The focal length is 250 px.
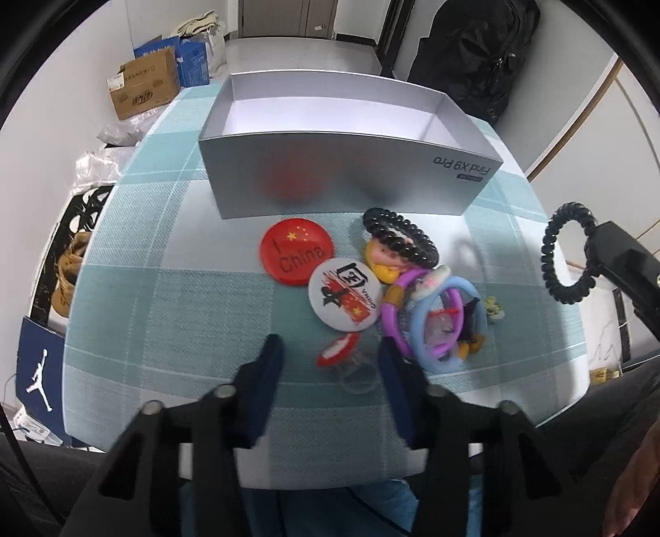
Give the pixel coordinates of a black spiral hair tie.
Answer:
[548, 256]

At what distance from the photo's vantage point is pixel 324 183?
0.134 m

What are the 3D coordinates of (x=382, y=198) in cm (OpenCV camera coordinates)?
(3.3, -5.2, 15.2)

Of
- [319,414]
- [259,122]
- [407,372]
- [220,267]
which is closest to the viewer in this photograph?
[407,372]

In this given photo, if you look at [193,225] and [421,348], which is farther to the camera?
[193,225]

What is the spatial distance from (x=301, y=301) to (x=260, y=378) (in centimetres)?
5.7

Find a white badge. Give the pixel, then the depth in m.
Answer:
(344, 298), 0.130 m

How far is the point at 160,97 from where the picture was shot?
0.606 meters

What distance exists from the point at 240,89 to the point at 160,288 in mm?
153

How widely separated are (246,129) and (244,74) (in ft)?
0.169

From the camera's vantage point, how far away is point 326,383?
0.390 feet

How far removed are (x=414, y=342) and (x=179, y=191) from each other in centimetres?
18.1

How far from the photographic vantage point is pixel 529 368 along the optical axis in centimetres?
13.5

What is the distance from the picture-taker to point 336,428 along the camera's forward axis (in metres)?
0.110

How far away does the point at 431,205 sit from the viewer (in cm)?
16.3

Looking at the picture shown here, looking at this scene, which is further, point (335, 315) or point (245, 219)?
point (245, 219)

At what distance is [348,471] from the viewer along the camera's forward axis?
0.330 feet

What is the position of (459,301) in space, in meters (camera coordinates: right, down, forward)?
(0.072, 0.011, 0.127)

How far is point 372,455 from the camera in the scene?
10.6 centimetres
